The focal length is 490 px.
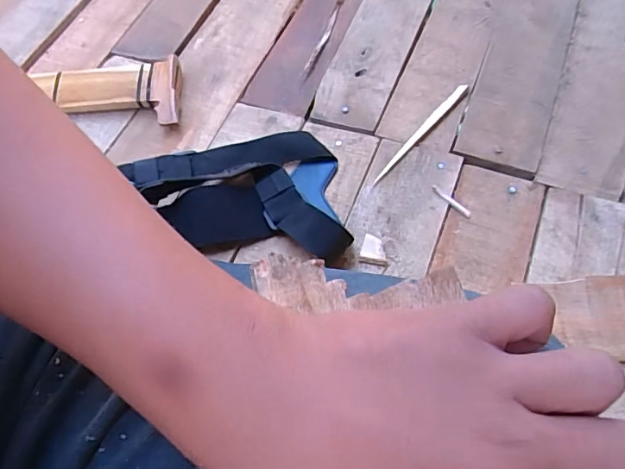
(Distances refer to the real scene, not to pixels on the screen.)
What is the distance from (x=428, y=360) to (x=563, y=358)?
0.042 metres

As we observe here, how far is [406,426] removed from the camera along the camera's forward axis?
146 mm

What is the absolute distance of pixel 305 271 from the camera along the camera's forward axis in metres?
0.205

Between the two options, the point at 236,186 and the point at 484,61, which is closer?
the point at 236,186

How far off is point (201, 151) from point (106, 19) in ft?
0.993

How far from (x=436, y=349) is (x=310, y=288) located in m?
0.061

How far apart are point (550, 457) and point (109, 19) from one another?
74.8 centimetres

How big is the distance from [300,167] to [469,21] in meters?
0.310

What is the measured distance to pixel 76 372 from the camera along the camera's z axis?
0.239 m

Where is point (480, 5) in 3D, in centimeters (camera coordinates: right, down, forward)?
(22.0, -30.0, 64.1)

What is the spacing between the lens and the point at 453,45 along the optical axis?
61.0 centimetres

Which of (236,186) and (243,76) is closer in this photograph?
(236,186)

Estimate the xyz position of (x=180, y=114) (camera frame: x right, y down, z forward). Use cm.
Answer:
(-16.0, -14.6, 59.4)

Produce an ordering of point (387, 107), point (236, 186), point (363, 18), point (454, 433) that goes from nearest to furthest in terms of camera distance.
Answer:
point (454, 433) < point (236, 186) < point (387, 107) < point (363, 18)

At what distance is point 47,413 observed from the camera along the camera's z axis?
23.4 cm

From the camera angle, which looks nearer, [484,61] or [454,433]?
[454,433]

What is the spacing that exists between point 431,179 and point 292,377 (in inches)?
15.67

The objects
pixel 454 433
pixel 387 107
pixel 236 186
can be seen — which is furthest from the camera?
pixel 387 107

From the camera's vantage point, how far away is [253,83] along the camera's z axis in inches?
23.91

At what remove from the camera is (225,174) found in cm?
51.8

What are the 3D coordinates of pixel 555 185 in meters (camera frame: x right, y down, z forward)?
(0.251, -0.050, 0.506)

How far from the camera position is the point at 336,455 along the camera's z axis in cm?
14.0

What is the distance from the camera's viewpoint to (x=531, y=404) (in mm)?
155
